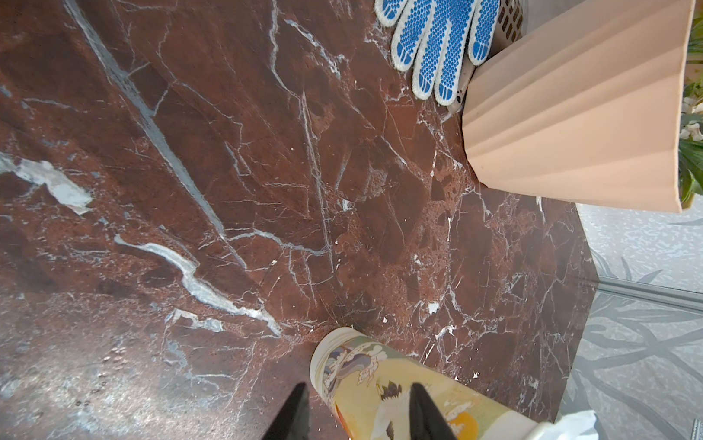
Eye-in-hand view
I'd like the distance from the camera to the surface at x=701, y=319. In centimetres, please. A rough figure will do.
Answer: 63 cm
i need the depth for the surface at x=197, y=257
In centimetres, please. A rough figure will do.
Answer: 20 cm
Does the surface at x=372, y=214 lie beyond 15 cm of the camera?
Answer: Yes
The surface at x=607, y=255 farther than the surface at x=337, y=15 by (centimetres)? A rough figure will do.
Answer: 46 cm
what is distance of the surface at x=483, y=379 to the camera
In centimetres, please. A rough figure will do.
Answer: 43 cm
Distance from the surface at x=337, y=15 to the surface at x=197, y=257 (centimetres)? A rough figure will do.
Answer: 21 cm
